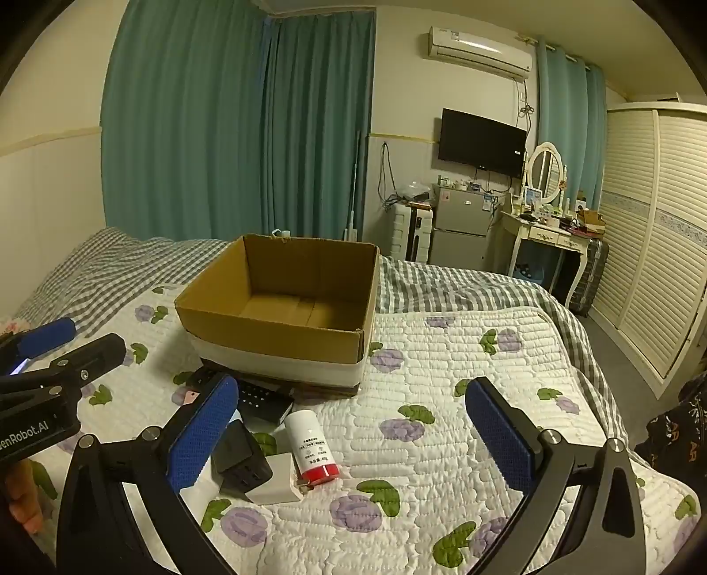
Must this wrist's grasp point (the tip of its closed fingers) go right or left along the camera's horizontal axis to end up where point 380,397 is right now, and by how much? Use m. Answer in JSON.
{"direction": "right", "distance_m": 0.032}

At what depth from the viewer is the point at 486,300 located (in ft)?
1.402

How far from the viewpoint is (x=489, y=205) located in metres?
1.680

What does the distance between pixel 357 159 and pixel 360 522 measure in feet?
7.555

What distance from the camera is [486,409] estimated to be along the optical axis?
8.3 cm

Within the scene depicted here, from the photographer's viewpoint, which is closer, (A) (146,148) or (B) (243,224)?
(A) (146,148)

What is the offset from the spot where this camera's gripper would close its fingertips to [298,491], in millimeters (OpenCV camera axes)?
(-53, 145, 75)

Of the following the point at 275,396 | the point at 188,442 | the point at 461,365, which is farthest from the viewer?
the point at 461,365

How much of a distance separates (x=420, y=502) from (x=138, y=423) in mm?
331

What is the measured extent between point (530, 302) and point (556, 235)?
1722 mm

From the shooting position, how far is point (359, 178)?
211.2 centimetres

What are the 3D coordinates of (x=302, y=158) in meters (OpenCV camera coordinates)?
(-0.433, -1.185, 2.098)

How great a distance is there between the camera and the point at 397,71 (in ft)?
5.364

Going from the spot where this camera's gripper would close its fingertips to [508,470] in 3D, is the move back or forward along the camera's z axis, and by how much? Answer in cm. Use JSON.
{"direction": "back", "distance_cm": 6.7}

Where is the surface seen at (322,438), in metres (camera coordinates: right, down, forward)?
(-0.030, 0.139, 0.242)

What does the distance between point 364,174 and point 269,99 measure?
43.83 inches

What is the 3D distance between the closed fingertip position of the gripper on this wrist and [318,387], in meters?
0.192

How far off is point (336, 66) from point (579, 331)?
2476mm

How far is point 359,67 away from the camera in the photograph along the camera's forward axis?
1.676m

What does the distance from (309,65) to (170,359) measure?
2503mm

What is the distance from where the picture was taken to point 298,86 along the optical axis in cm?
180.7

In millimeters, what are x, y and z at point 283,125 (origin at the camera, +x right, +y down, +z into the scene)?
(-611, -1488, 1973)

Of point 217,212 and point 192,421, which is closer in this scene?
point 192,421

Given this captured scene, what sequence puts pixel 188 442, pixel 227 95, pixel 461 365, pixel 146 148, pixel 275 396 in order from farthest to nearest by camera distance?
1. pixel 227 95
2. pixel 146 148
3. pixel 461 365
4. pixel 275 396
5. pixel 188 442

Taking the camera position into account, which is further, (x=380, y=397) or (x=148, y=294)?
(x=148, y=294)

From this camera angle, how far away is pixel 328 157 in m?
2.074

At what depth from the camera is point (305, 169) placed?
2.127 m
